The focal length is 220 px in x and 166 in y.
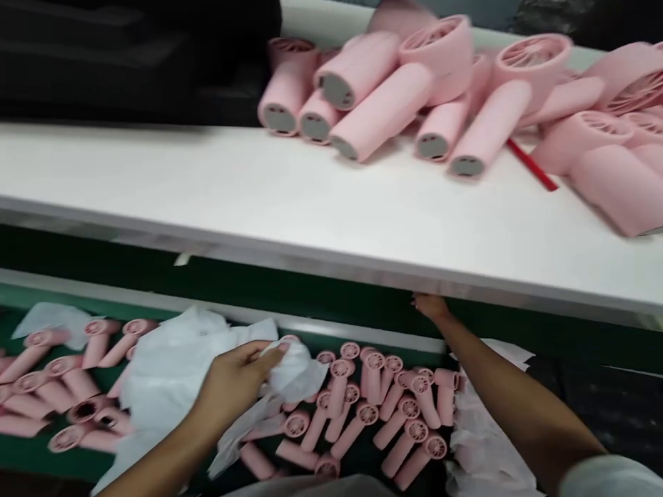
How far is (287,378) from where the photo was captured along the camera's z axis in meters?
0.291

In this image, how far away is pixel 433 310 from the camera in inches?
17.25

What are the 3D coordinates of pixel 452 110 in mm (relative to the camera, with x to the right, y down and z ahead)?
(86, -129, 146)

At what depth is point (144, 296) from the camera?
0.636 m

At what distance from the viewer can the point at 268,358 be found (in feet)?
0.984

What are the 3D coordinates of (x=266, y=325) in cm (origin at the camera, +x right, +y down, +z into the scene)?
(-14.1, 22.9, 53.0)

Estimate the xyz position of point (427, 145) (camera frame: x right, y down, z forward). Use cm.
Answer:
(6.7, -9.5, 14.8)

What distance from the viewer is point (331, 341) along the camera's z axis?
552 mm

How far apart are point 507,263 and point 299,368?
11.34 inches

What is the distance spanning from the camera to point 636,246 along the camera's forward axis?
11.3 cm

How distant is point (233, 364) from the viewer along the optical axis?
28.2 centimetres

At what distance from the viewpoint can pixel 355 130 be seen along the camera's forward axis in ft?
0.434

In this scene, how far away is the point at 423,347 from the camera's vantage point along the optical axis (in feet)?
1.862
